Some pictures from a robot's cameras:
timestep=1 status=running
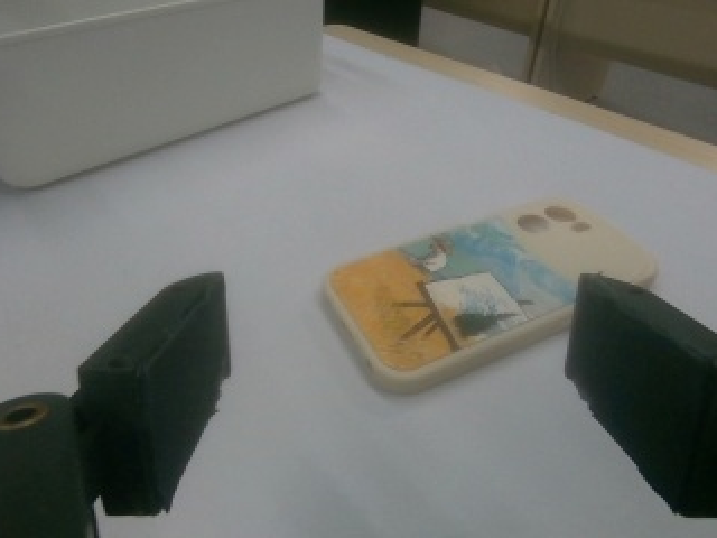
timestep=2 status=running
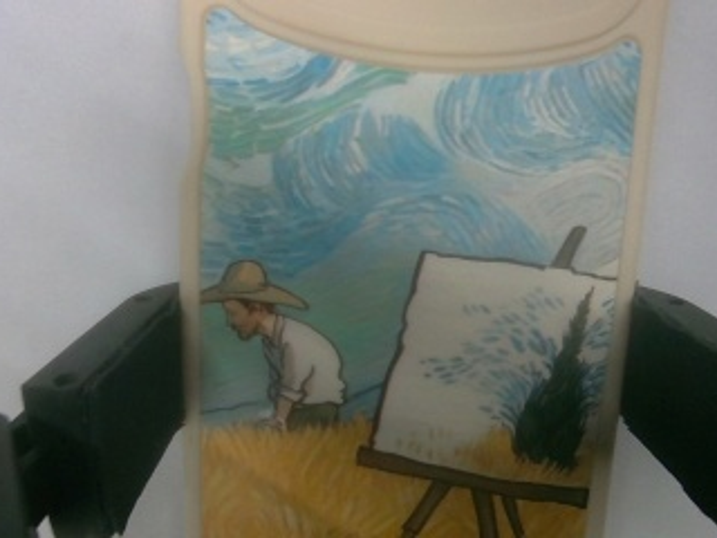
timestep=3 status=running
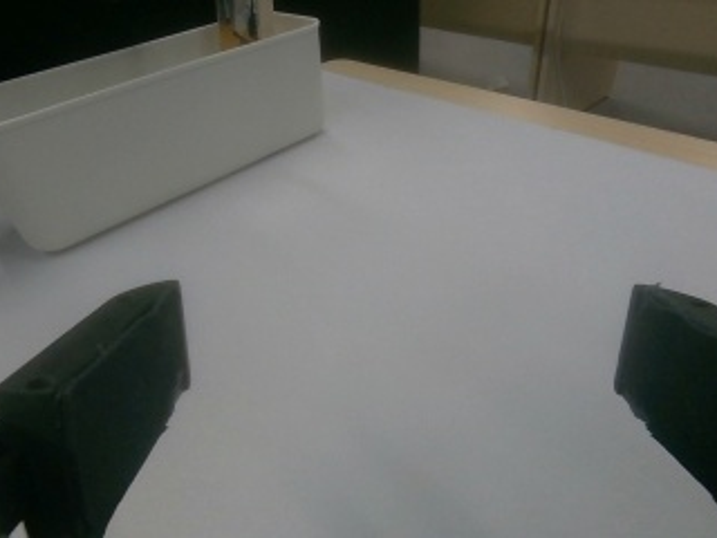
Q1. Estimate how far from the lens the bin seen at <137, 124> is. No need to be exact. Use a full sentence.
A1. From where the picture was taken, the bin seen at <137, 124> is about 333 mm away.

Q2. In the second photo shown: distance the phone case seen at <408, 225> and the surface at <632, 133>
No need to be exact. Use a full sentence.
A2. A straight line from the phone case seen at <408, 225> to the surface at <632, 133> would be 37 mm long.

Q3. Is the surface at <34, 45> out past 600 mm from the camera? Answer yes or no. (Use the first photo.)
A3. no

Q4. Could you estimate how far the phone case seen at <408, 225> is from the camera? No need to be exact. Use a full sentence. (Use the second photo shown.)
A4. The camera sees the phone case seen at <408, 225> at a depth of 72 mm.

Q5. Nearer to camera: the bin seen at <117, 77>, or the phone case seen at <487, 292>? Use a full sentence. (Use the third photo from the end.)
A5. When the bin seen at <117, 77> and the phone case seen at <487, 292> are compared by distance to the camera, the closer is the phone case.

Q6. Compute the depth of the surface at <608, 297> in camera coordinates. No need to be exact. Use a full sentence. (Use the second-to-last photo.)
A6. From where the picture was taken, the surface at <608, 297> is about 76 mm away.

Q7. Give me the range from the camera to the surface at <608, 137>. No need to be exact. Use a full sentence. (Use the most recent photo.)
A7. In camera coordinates, the surface at <608, 137> has a depth of 444 mm.

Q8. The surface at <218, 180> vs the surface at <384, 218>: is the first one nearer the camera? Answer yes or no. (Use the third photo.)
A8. no

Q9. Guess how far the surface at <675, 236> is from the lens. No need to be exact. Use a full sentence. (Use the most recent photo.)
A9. Along the camera's viewing axis, the surface at <675, 236> is 294 mm out.

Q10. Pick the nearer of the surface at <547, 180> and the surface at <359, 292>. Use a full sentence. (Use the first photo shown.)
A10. Comparing how far the surface at <547, 180> and the surface at <359, 292> are from the camera, the nearer is the surface at <359, 292>.

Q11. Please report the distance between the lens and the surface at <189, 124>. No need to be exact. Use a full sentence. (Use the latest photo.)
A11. The z-distance from the camera to the surface at <189, 124> is 358 mm.

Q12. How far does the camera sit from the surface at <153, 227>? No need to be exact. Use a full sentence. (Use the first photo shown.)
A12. Along the camera's viewing axis, the surface at <153, 227> is 294 mm out.

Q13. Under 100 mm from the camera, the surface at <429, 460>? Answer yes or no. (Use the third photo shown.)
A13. no

